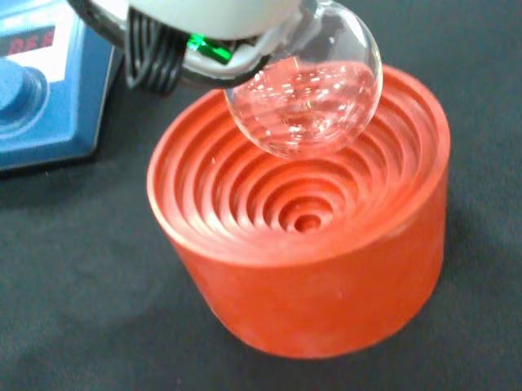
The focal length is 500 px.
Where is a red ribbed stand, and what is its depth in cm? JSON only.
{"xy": [312, 256], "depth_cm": 12.5}
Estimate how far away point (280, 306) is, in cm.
14.0
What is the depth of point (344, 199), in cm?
17.4
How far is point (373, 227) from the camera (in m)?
0.130
